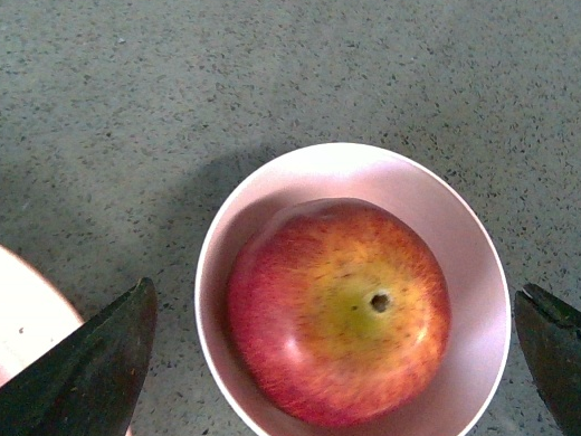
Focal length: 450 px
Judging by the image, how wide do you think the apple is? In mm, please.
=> Approximately 77 mm.
